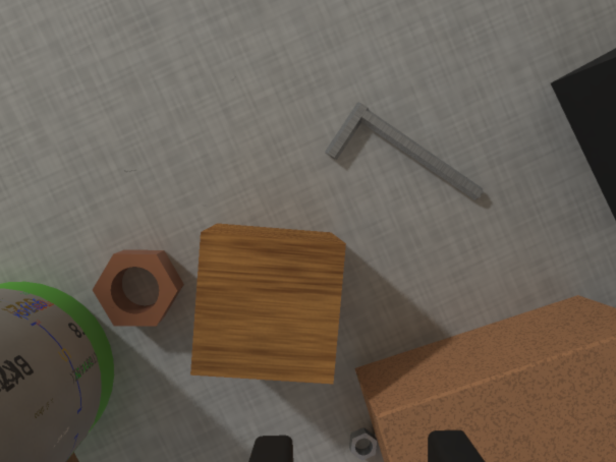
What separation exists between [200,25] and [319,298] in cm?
11.0

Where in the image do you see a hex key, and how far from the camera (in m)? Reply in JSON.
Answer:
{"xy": [402, 143], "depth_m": 0.196}

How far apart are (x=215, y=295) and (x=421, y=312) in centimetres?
8.8

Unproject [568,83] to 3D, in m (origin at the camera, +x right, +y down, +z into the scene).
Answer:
(0.094, -0.053, 0.191)

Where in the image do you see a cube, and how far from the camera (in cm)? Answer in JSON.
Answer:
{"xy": [268, 303], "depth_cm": 15.8}

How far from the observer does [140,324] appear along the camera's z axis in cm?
18.6

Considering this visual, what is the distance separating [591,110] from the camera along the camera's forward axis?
186 mm

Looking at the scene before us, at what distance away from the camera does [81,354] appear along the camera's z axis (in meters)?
0.175

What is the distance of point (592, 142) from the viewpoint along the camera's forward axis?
19.6cm

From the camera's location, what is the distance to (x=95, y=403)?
0.180 m

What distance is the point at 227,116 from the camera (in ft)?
0.642

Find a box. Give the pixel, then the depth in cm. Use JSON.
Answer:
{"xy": [513, 393], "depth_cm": 16.3}

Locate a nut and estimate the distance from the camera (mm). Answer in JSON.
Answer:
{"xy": [366, 451], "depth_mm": 206}

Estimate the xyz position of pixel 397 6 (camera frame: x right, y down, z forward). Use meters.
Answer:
(0.033, -0.084, 0.197)

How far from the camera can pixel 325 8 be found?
0.640ft

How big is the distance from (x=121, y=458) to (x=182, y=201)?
102 millimetres

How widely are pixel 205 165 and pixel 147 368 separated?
81 mm

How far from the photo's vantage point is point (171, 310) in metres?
0.200
